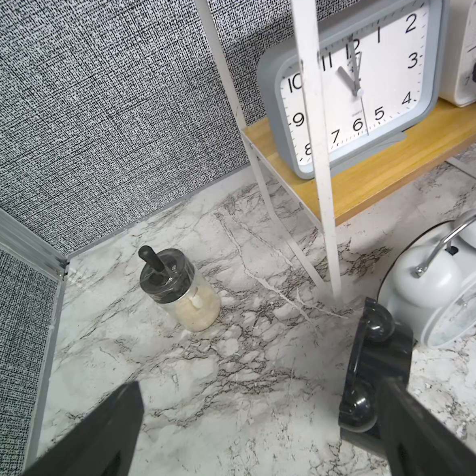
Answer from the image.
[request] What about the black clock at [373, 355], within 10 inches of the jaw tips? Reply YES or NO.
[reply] YES
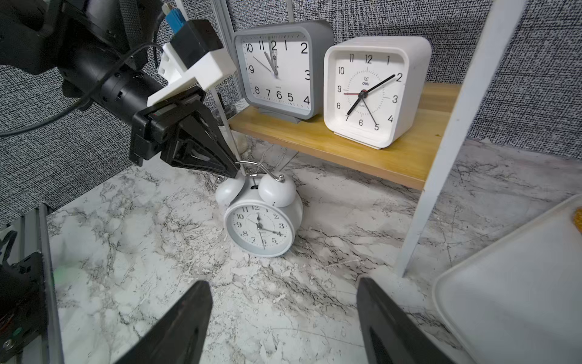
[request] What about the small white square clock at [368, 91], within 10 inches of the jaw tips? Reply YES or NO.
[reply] YES
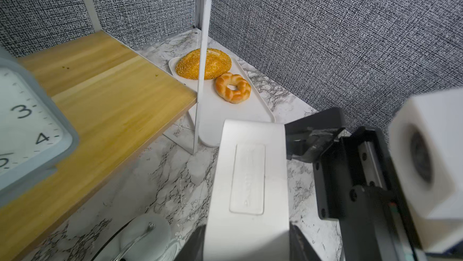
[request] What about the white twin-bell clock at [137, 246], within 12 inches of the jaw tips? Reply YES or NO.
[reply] YES
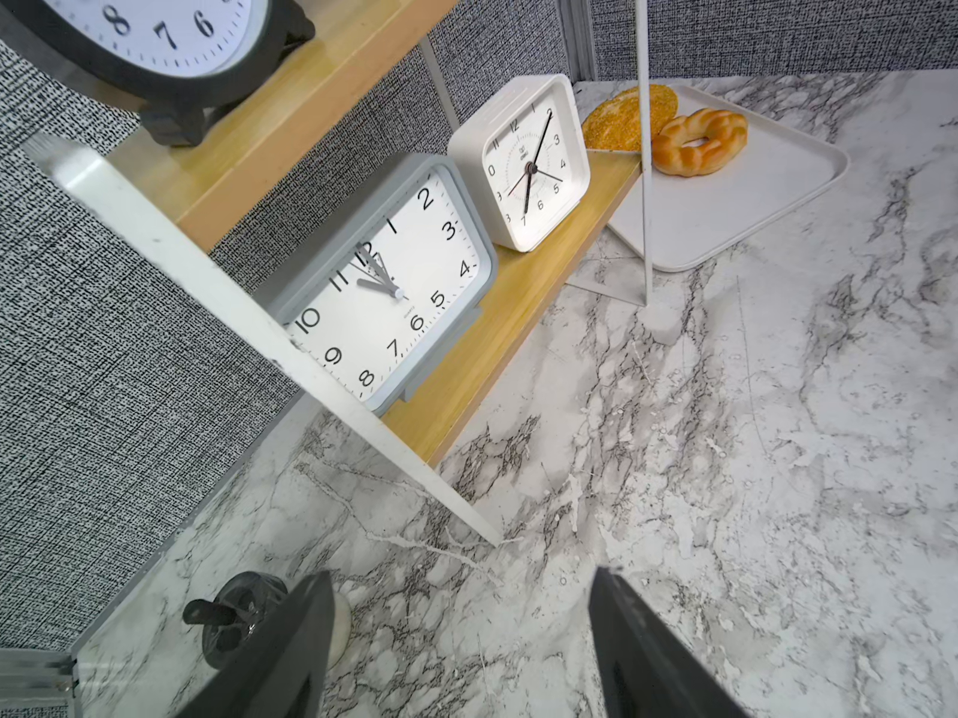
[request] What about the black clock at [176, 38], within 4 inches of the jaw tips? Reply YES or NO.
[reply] NO
